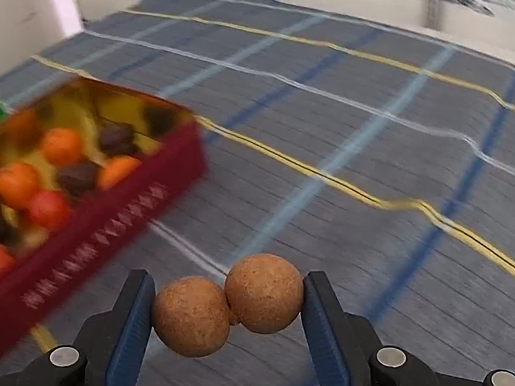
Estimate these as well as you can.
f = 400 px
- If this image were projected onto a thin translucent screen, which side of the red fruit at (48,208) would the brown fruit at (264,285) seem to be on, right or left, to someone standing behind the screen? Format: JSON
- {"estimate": "left"}
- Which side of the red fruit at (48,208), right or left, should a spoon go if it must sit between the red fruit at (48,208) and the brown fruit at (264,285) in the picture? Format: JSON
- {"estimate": "right"}
